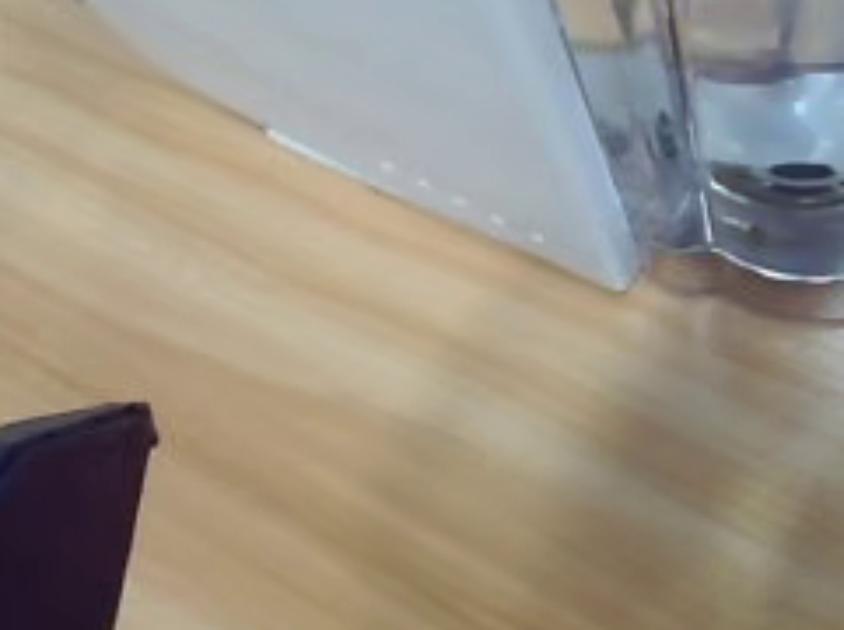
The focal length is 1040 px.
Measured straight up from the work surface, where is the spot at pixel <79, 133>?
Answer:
0 millimeters
